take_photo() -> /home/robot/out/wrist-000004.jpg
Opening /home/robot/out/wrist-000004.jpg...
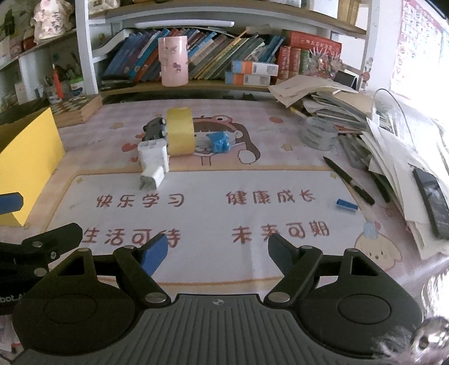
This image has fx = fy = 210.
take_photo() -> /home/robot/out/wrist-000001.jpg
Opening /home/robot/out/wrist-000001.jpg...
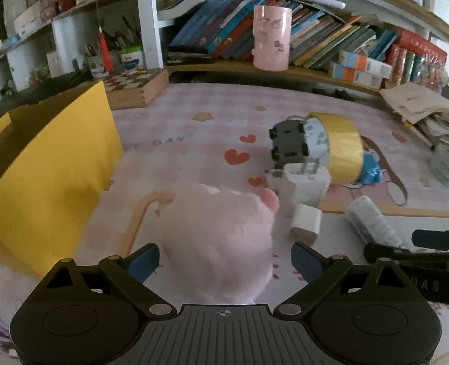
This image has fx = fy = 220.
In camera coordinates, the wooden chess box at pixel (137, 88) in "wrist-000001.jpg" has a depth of 368 mm.
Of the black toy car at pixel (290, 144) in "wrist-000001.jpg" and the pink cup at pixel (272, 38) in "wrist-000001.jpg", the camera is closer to the black toy car.
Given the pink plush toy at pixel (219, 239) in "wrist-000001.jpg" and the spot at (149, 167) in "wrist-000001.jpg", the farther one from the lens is the spot at (149, 167) in "wrist-000001.jpg".
